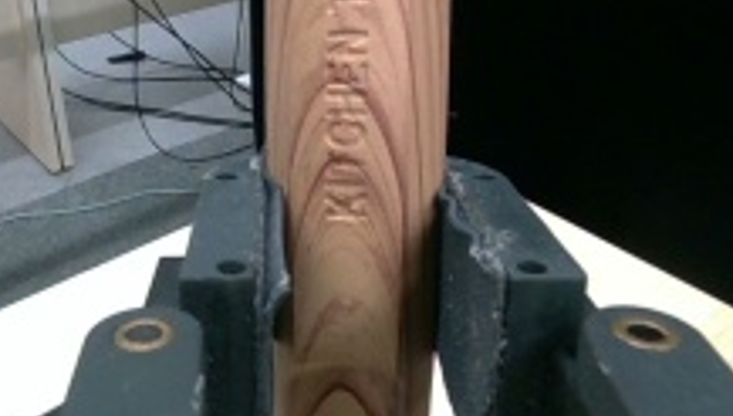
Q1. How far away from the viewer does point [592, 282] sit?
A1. 57.4 cm.

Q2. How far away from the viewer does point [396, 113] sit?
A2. 9.3 cm.

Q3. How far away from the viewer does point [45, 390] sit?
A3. 43.2 cm.

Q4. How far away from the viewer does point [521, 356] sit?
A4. 8.1 cm.

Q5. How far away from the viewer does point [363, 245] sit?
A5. 9.6 cm.

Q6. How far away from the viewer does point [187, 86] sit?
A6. 218.1 cm.

